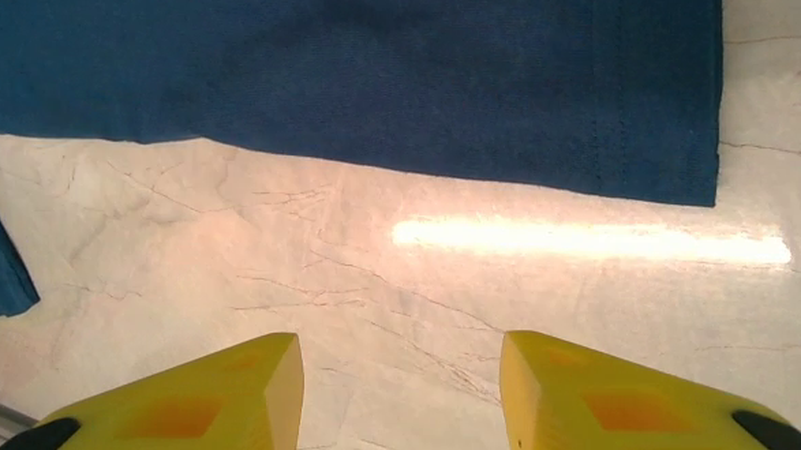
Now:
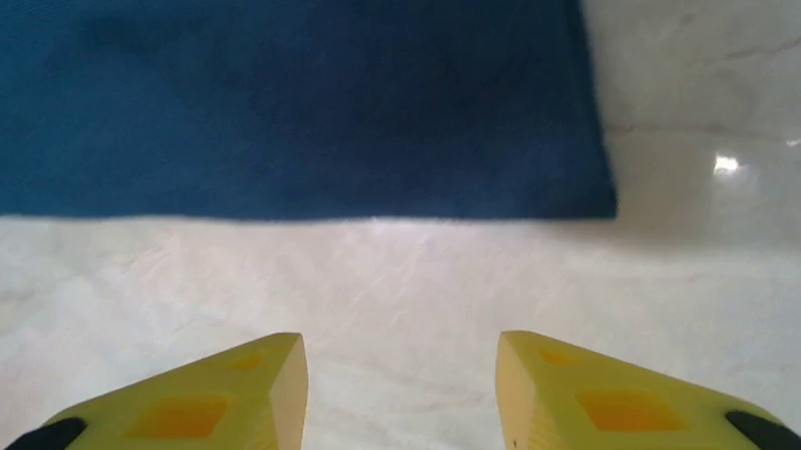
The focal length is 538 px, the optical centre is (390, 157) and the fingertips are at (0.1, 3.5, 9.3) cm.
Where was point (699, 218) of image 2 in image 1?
[781, 220]
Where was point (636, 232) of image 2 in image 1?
[728, 223]
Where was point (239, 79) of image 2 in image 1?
[453, 62]
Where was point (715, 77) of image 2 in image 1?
out of view
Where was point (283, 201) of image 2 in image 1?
[452, 159]
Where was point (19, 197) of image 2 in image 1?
[221, 125]
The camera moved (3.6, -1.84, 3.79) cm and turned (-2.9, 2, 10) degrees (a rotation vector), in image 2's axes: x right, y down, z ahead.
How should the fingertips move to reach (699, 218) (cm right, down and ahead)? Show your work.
Match in image 1: (781, 220)
Lens distortion: small
With the camera's turn undone = (781, 220) rotated by (2.9, -2, -10) degrees = (755, 126)
Parallax in y = 126 - 218 = -92 px
Pixels from centre = 126 - 157 = -31 px
Depth = (focal length × move down - pixels from centre × move ahead) / parallax = (538 × (-1.84) - (-31) × 3.79) / (-92) = (-989.92 - (-117.49)) / (-92) = -872.43 / (-92) = 9.5 cm
Right of the camera = (x - centre x) × depth / focal length = (699 - 390) × 9.5 / 538 = 5.5 cm
Down from the camera = (y - centre y) × depth / focal length = (218 - 157) × 9.5 / 538 = 1.1 cm
Offset = (right, down, depth) - fingertips = (5.5, 1.1, 9.5) - (0.1, 3.5, 9.3) = (5.4, -2.4, 0.2) cm
Would closing now pinch that exact spot? no
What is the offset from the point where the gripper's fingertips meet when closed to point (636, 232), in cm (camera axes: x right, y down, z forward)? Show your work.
Match in image 1: (728, 223)
Lens distortion: small
With the camera's turn undone = (728, 223) rotated by (2.9, -2, -10) degrees = (706, 138)
Parallax in y = 138 - 232 = -94 px
Pixels from centre = 138 - 157 = -19 px
Depth = (focal length × move down - pixels from centre × move ahead) / parallax = (538 × (-1.84) - (-19) × 3.79) / (-94) = (-989.92 - (-72.01)) / (-94) = -917.91 / (-94) = 9.8 cm
Right of the camera = (x - centre x) × depth / focal length = (636 - 390) × 9.8 / 538 = 4.5 cm
Down from the camera = (y - centre y) × depth / focal length = (232 - 157) × 9.8 / 538 = 1.4 cm
Offset = (right, down, depth) - fingertips = (4.5, 1.4, 9.8) - (0.1, 3.5, 9.3) = (4.4, -2.1, 0.5) cm
Would closing now pinch that exact spot? maybe
